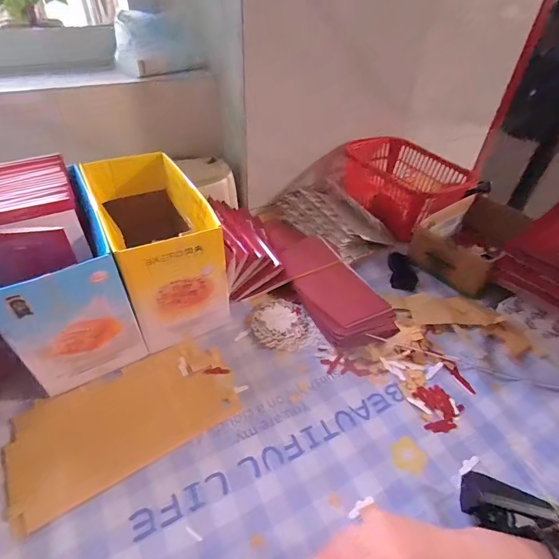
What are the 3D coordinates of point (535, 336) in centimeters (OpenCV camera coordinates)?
(32.5, 7.3, 45.4)

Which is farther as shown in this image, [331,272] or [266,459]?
[331,272]

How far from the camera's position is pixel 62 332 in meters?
0.355

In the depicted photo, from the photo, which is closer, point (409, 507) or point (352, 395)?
point (409, 507)

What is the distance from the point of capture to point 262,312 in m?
0.494

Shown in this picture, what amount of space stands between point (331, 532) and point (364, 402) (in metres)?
0.135

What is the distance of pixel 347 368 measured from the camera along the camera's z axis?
1.442 feet

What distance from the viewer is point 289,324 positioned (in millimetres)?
477

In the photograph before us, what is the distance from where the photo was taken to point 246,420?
1.266 ft

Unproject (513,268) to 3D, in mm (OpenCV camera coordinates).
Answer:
(316, -15, 482)

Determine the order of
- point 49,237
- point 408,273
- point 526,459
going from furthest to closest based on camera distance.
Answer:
point 408,273
point 526,459
point 49,237

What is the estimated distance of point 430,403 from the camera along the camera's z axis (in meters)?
0.407

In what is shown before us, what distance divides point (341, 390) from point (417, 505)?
0.428ft

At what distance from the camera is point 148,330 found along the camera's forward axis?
0.420 meters

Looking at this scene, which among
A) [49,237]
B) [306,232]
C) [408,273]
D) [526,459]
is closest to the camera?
[49,237]

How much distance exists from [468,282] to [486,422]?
220 millimetres

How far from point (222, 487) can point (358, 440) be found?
0.144m

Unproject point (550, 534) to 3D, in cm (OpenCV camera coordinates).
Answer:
(20.1, 18.9, 26.4)

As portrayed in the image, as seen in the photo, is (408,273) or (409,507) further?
(408,273)

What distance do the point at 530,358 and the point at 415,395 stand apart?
167 mm

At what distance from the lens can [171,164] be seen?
0.490 metres

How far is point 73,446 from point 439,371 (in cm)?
41.1

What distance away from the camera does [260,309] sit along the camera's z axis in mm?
497
